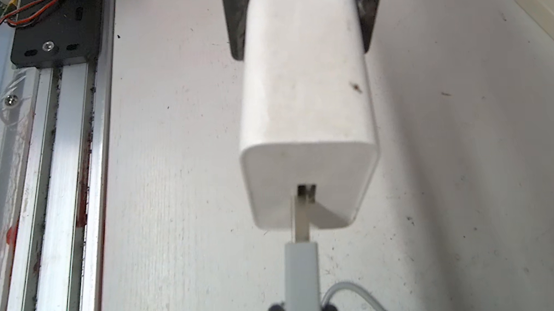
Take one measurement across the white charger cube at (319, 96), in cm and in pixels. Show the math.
Actual size ≈ 2.9 cm
Edges: (243, 96), (370, 96)
Size in pixels = 370 - 243 = 127 px
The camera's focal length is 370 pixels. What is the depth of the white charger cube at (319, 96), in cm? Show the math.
Depth = focal length * actual size / size in pixels = 370 * 2.9 / 127 = 8.4 cm
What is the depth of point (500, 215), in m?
0.28
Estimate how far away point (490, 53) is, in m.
0.34
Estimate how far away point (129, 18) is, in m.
0.35
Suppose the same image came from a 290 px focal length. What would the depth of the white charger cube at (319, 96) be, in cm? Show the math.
Depth = focal length * actual size / size in pixels = 290 * 2.9 / 127 = 6.6 cm
